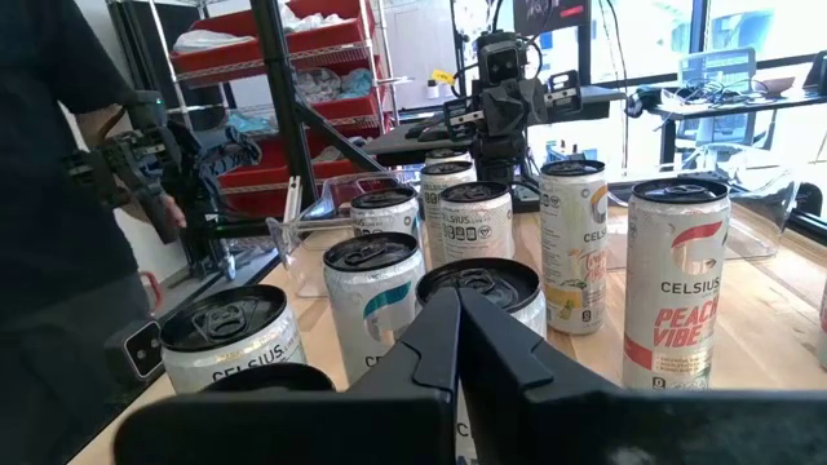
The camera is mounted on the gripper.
The Euclidean distance from the gripper fingertips to the cans at (478, 277) is 8.4 cm.
